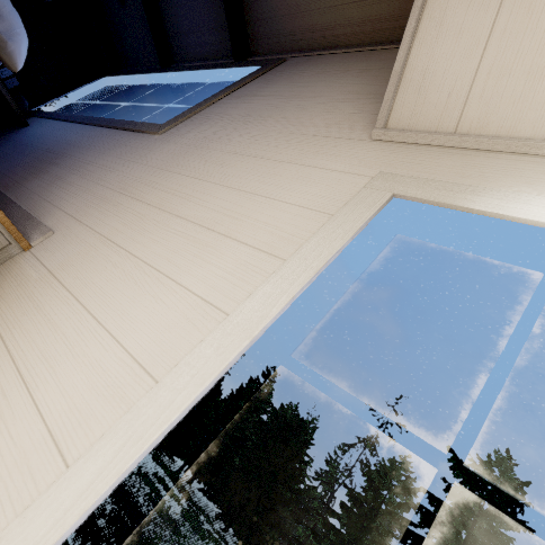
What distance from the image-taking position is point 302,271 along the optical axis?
895 mm

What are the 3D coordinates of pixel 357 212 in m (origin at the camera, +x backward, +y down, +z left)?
(-1.02, -0.17, -0.23)

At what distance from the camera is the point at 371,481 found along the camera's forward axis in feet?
157

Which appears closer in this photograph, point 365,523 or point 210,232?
point 210,232

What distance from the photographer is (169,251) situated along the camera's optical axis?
113cm

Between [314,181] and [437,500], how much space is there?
160 feet

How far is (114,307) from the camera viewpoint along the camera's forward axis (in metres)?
0.99

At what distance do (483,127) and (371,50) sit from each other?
4.58 ft

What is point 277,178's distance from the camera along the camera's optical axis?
131cm

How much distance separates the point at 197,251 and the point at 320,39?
209 cm

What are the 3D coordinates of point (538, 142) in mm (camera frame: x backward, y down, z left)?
(-1031, -357, -719)

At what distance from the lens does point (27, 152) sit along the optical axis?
249cm

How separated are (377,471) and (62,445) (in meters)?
54.7

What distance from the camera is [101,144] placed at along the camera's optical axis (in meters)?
2.16

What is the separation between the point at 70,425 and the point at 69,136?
2465mm

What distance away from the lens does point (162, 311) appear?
93 centimetres

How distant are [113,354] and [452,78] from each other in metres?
1.32

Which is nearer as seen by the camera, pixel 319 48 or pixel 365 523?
pixel 319 48

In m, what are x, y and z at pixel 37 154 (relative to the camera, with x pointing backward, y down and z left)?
(-2.37, -0.83, 1.65)

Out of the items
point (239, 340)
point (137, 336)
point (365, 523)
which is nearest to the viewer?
point (239, 340)

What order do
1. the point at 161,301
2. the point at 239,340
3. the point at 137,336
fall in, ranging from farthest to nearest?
the point at 161,301 > the point at 137,336 > the point at 239,340

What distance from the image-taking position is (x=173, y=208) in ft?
4.35

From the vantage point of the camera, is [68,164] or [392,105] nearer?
[392,105]
